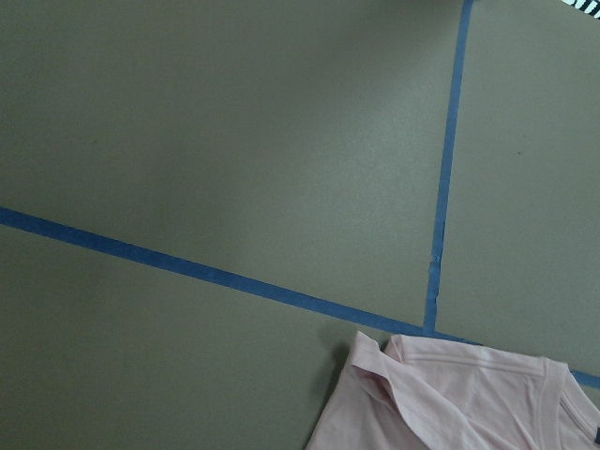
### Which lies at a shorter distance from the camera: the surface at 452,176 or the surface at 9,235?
Looking at the surface at 452,176 and the surface at 9,235, what sits nearer the lens is the surface at 9,235.

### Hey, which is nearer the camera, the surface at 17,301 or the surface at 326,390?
Of the surface at 326,390 and the surface at 17,301, the one nearer the lens is the surface at 17,301.

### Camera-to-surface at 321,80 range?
The surface at 321,80 lies at roughly 361mm from the camera.

